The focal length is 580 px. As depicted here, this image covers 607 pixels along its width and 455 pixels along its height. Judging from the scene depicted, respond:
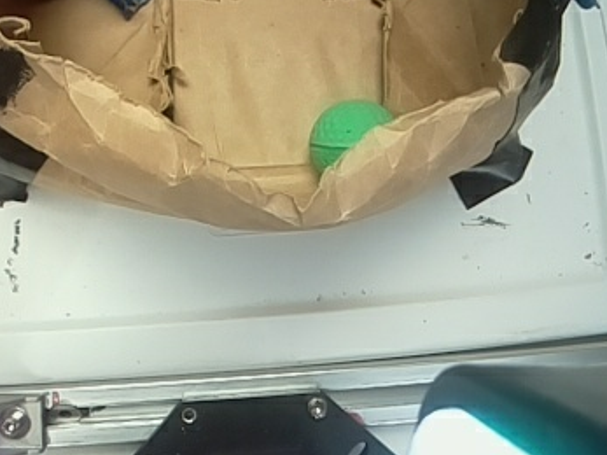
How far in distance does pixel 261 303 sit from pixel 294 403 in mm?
49

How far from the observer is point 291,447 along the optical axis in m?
0.267

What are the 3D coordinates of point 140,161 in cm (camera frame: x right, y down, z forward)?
(-4.6, -1.9, 16.3)

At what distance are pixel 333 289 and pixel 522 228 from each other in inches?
3.95

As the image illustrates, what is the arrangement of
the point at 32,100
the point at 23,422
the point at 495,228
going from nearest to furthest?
1. the point at 32,100
2. the point at 23,422
3. the point at 495,228

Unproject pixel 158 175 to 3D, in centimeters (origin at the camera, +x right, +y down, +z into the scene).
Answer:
(-4.1, -1.5, 16.4)

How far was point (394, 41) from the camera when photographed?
294mm

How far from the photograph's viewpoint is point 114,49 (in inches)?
10.87

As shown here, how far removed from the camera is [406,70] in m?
0.291

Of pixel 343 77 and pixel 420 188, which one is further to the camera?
pixel 343 77

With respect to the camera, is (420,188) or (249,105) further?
(249,105)

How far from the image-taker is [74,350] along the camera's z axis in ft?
0.881

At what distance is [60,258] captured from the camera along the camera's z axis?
0.272 m

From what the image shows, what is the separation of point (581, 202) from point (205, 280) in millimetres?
195

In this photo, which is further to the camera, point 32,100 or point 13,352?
point 13,352

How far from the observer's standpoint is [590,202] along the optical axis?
12.51 inches

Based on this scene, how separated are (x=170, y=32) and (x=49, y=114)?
13.2cm

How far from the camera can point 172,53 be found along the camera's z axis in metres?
0.277

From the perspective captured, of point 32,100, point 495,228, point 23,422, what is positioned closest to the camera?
point 32,100

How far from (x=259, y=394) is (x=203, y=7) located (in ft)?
0.637

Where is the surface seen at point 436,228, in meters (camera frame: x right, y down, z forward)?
(0.066, 0.000, 0.304)

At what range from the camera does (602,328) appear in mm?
313

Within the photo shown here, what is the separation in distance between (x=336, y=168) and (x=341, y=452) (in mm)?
159
